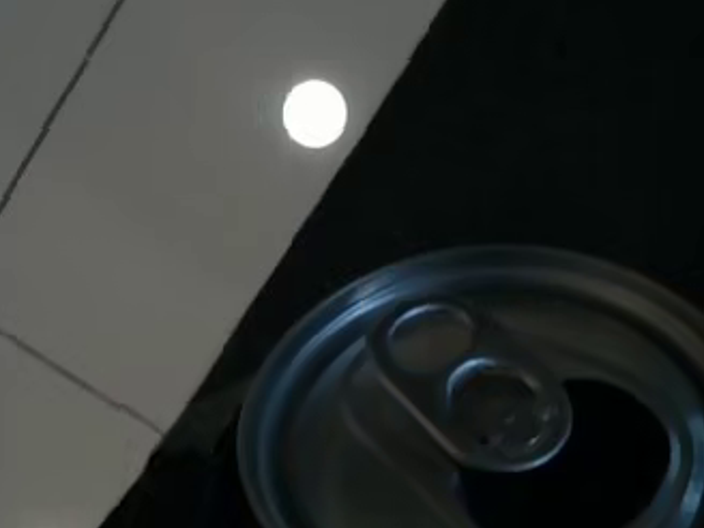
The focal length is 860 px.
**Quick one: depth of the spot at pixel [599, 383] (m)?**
0.085

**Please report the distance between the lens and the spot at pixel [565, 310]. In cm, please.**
9.2

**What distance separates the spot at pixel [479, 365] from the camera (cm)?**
8.4

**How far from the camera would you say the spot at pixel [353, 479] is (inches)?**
3.2

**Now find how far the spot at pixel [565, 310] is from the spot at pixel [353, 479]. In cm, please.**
3.0

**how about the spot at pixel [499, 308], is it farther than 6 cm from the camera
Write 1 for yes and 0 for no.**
1

